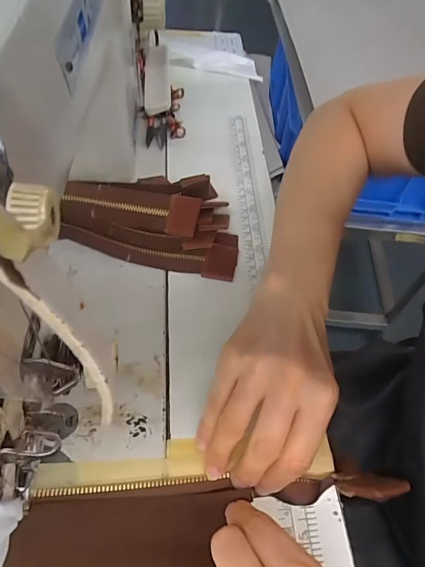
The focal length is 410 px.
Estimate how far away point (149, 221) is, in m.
0.333
